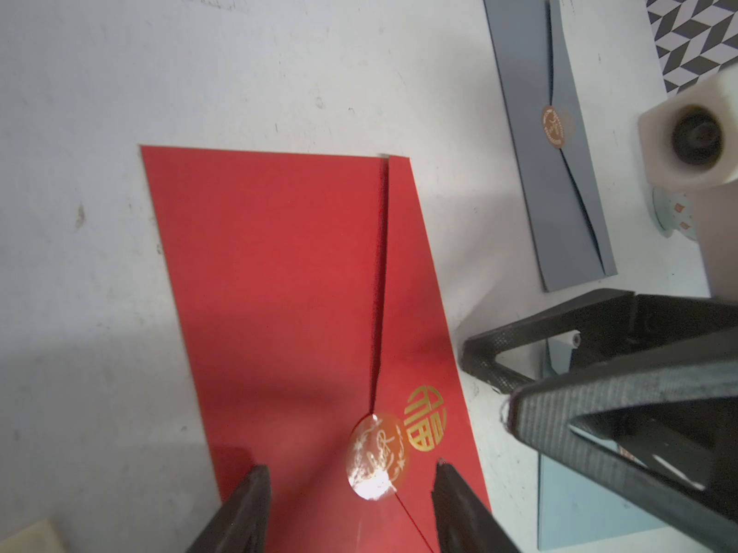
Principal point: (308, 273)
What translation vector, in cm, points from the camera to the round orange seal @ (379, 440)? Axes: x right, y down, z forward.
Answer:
[1.7, 5.5, 12.6]
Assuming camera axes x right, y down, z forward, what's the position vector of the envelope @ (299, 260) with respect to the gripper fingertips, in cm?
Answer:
[-1.4, -6.3, 2.4]
